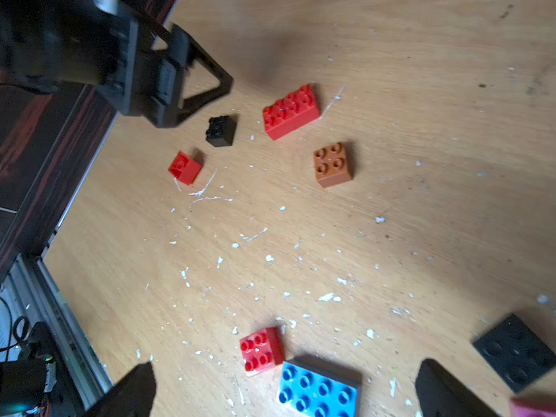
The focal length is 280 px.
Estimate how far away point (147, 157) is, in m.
0.46
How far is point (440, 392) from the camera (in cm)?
8.5
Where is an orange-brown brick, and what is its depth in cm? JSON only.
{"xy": [332, 170], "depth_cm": 26.2}
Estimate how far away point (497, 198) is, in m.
0.21
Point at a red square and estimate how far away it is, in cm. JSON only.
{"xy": [261, 349], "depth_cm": 24.9}
